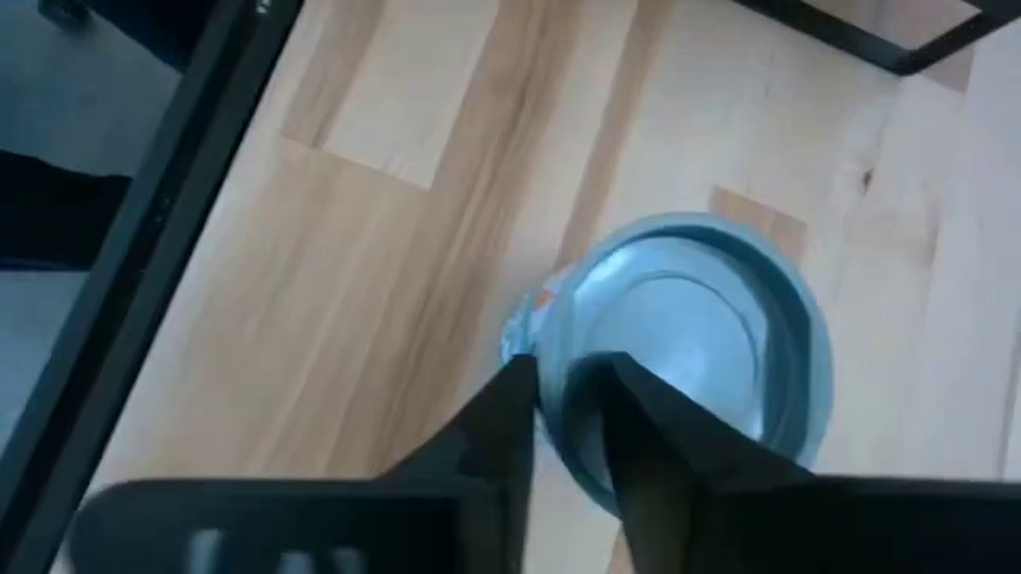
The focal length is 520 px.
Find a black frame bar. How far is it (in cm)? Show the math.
Position in the image: (86, 381)
Edges: (97, 261), (171, 295)
Size in pixels = sqrt((171 - 97)^2 + (295 - 261)^2) = 81 px
Real size ≈ 2.0 cm
Distance from the camera = focal length * real size / size in pixels = 520 * 2.0 / 81 = 12.8 cm
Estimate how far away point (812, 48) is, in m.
0.183
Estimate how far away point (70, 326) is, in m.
0.132
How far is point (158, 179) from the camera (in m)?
0.138
